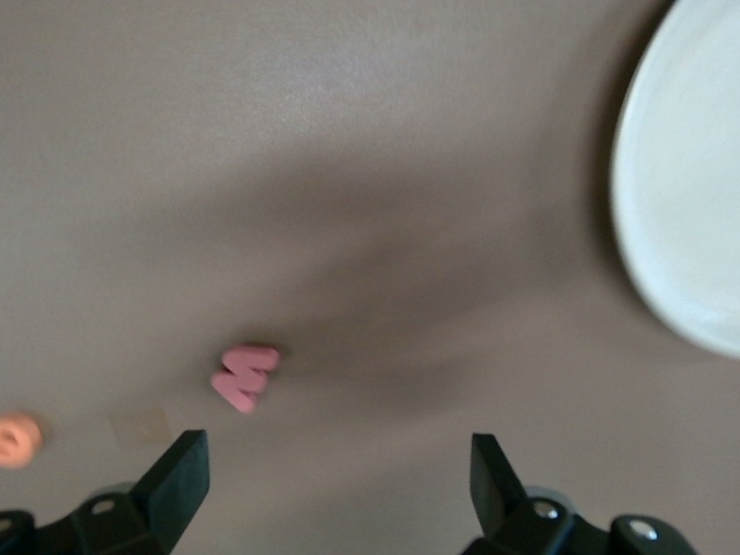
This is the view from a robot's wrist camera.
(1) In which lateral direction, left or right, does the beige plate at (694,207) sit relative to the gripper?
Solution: right
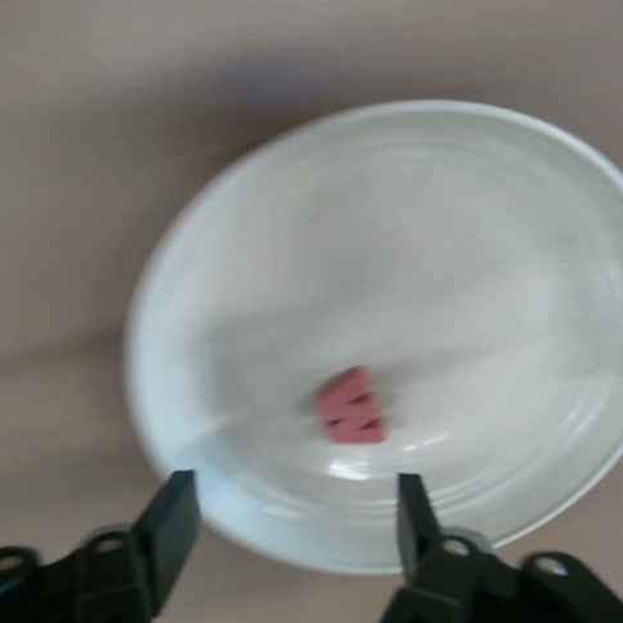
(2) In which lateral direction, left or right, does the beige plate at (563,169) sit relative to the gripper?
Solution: right
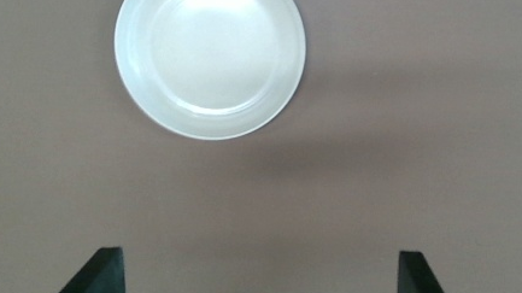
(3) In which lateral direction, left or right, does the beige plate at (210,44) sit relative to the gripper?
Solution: left
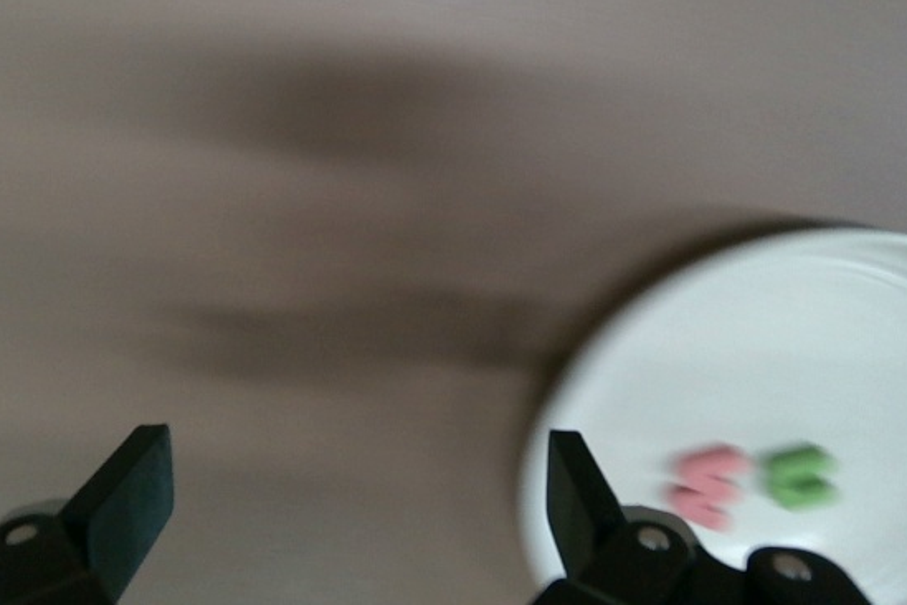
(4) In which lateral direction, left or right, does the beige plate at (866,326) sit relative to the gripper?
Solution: right
